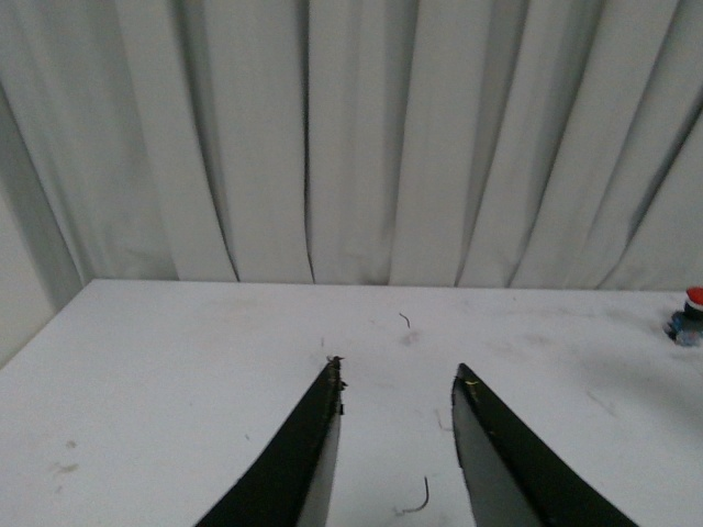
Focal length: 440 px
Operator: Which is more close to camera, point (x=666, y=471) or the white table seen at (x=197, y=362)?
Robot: Point (x=666, y=471)
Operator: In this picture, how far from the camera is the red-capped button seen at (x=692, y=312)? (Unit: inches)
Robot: 22.6 inches
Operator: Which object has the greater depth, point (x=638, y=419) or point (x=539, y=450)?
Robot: Point (x=638, y=419)
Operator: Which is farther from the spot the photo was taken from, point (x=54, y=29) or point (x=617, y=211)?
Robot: Point (x=617, y=211)
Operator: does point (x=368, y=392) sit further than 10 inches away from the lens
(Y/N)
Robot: Y
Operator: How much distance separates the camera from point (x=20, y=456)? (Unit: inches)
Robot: 17.4 inches
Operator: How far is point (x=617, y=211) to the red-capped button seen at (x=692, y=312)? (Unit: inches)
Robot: 6.4 inches
